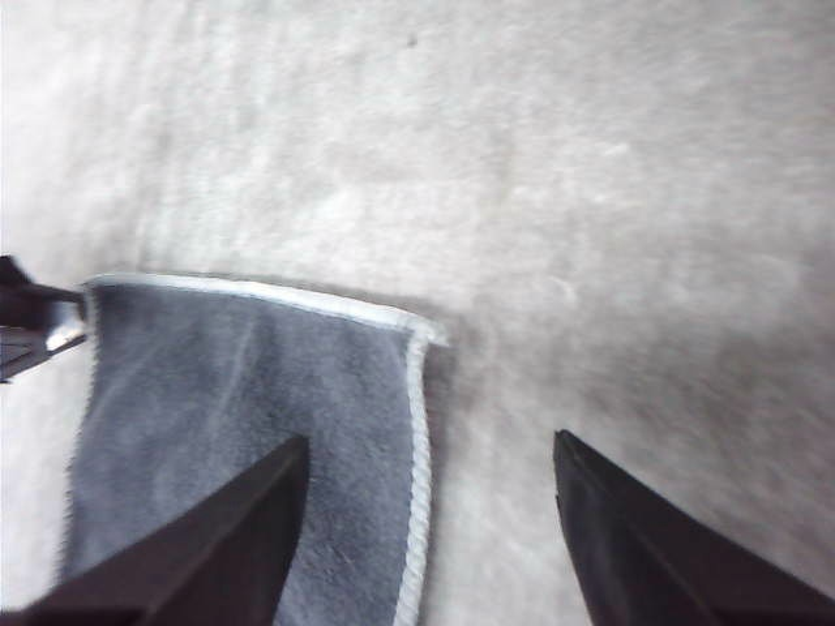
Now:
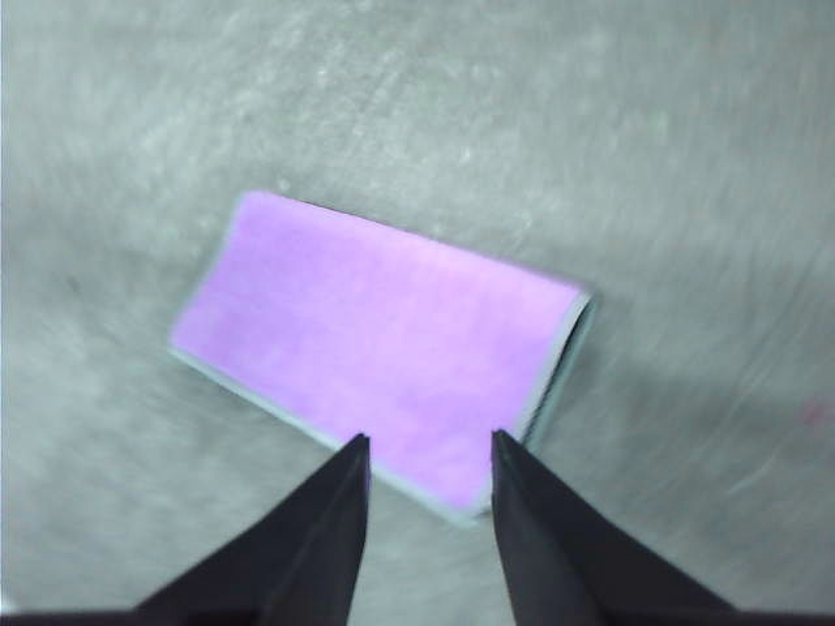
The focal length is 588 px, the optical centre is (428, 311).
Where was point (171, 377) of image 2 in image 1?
out of view
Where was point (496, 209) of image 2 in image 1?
hidden
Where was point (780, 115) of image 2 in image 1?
[637, 383]
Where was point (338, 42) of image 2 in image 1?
[108, 251]
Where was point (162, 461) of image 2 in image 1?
out of view
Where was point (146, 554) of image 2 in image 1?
out of view
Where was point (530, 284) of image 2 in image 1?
out of view
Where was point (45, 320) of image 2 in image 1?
out of view
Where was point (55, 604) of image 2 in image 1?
out of view
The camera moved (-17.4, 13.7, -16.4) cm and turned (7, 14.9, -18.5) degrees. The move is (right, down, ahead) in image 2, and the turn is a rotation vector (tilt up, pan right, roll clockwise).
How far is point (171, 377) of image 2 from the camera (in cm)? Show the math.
Match in image 1: out of view, so can't triangulate
Depth by eye: about 36.8 cm
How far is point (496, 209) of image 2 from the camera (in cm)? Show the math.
Match in image 1: hidden, so can't triangulate
Depth by eye: about 33.4 cm
